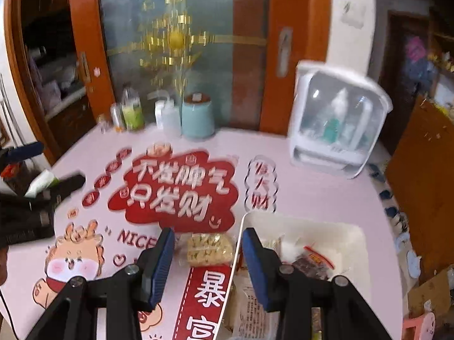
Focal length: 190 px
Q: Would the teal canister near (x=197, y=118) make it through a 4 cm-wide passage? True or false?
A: false
